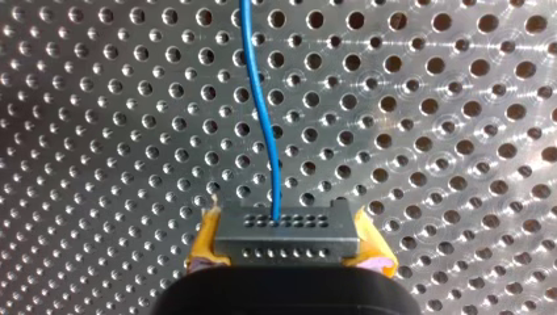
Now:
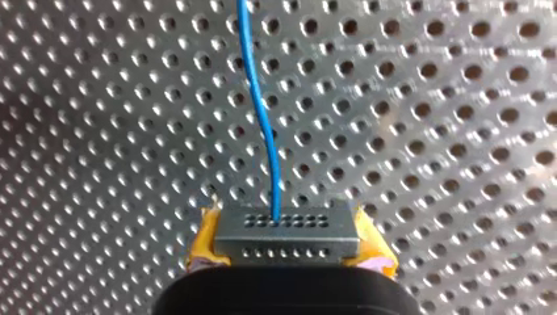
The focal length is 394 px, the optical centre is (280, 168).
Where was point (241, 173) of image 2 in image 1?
[246, 172]
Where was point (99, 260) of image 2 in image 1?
[101, 261]
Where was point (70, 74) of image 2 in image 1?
[69, 70]
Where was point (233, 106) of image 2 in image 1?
[238, 104]
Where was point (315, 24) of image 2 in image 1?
[321, 16]
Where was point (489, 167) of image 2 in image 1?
[496, 163]
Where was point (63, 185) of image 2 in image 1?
[64, 185]
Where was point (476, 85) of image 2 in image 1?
[483, 81]
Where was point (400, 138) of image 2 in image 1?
[407, 135]
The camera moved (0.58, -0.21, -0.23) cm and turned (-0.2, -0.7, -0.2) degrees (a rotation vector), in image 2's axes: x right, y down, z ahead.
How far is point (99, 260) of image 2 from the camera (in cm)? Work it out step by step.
In image 1: (101, 261)
Lens distortion: small
Without the rotation = (101, 261) rotated by (0.2, 0.7, 0.2) degrees = (107, 258)
Parallax in x = 107 − 99 = 8 px, too small to triangulate
Depth by eye ≈ 30.0 cm
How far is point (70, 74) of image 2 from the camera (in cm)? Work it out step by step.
In image 1: (69, 70)
Lens distortion: small
Without the rotation = (69, 70) rotated by (0.2, 0.7, 0.2) degrees = (75, 68)
Parallax in y = 68 − 74 = -6 px, too small to triangulate
Depth by eye ≈ 25.1 cm
